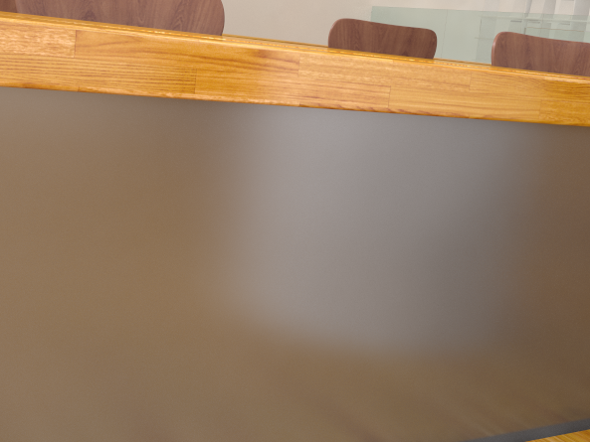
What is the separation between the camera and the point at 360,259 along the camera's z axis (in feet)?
2.78

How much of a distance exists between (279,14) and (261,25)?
0.33 m

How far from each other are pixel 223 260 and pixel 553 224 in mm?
401

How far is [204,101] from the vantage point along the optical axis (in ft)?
2.39

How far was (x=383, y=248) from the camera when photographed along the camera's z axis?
858 millimetres

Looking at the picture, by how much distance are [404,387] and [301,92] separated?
0.34 meters

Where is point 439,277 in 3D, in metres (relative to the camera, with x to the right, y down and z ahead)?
(0.15, 0.06, 0.90)

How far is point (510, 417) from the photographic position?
101 cm

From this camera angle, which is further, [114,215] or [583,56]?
[583,56]

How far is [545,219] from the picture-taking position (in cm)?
96

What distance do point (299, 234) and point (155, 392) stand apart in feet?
0.61

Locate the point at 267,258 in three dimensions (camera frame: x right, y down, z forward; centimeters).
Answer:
(-2, 3, 79)

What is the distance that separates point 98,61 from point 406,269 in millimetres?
376

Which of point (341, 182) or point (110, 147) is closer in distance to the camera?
point (110, 147)

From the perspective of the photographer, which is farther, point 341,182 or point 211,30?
point 211,30

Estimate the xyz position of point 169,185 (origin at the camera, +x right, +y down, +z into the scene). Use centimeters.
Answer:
(-10, -3, 73)

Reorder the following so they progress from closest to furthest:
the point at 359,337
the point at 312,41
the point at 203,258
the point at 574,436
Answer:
the point at 203,258
the point at 359,337
the point at 574,436
the point at 312,41

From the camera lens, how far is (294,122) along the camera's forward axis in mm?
776

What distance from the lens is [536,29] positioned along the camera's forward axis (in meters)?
4.16

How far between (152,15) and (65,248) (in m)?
1.01

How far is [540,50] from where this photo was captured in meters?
2.18

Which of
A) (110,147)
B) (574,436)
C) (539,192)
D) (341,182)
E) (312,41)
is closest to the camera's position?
(110,147)

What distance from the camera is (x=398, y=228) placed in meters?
0.86
